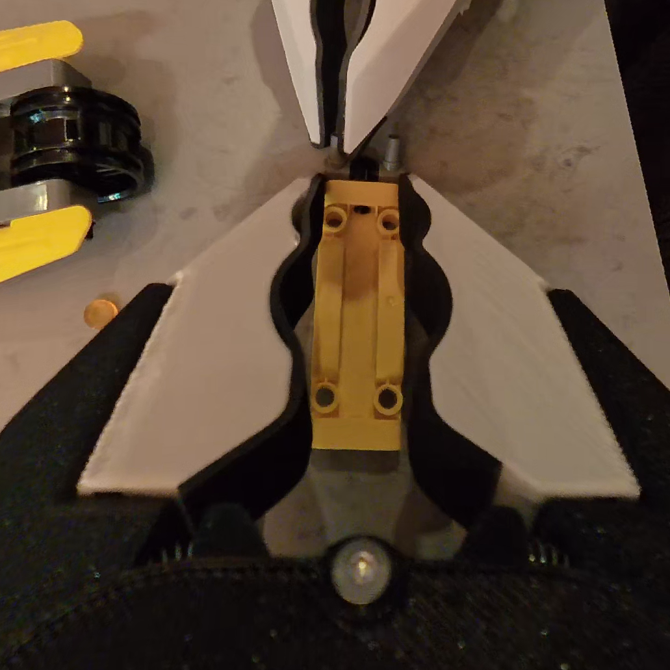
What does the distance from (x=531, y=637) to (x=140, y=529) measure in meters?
0.04

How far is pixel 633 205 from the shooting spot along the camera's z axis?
155 mm

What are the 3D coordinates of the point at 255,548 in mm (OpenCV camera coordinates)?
(-8, 22, 63)

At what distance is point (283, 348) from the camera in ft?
0.28

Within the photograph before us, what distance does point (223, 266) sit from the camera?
0.10m

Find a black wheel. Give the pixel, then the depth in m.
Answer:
[77,141], 0.123 m

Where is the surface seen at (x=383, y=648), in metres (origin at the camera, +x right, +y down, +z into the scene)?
(0.005, 0.027, 0.053)

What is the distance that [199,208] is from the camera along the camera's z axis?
152mm

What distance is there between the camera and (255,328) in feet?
0.29

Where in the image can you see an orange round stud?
(101, 310)

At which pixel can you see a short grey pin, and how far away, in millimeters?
[392,155], 149 millimeters

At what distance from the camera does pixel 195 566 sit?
58 mm

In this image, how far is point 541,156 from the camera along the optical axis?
155mm

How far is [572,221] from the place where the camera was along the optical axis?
0.15 m
